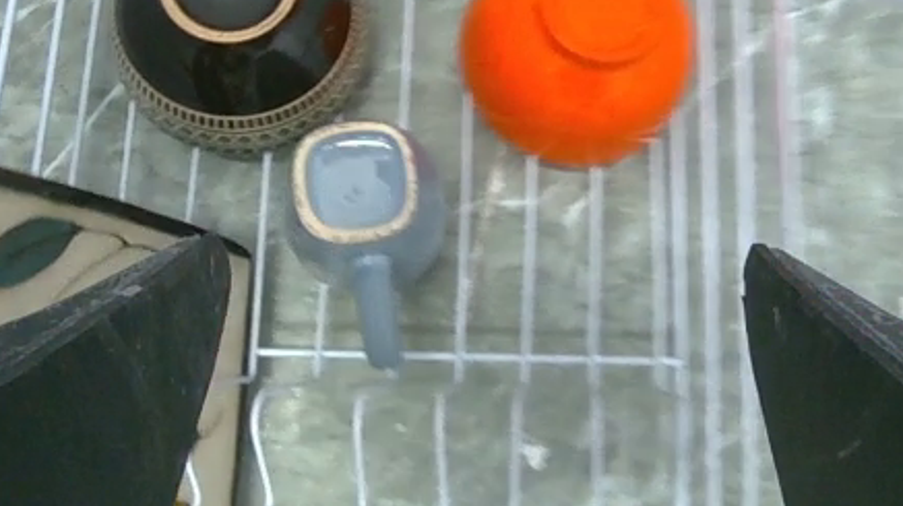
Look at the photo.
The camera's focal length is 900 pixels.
> How far do I need to slide sideways to line up with the dark brown bowl at column 240, row 11? Round it. Reply in plain English.
Centering the tool tip on the dark brown bowl at column 240, row 11 calls for a sideways translation of 11 cm to the left.
> What is the lateral distance, with direction, from the gripper tips to the orange bowl at column 579, row 21? Round it. Reply in plain English.
The left-right offset of the orange bowl at column 579, row 21 with respect to the end effector is 3 cm to the right.
> Is the gap between the fingertips and the dish rack at column 519, row 492 smaller than 70 cm? Reply YES or NO.
YES
> What's the approach-axis offset to the dark brown bowl at column 240, row 11 from the fingertips? Round it. Reply in plain English.
The fingertips would come level with the dark brown bowl at column 240, row 11 after a forward move of 18 cm.
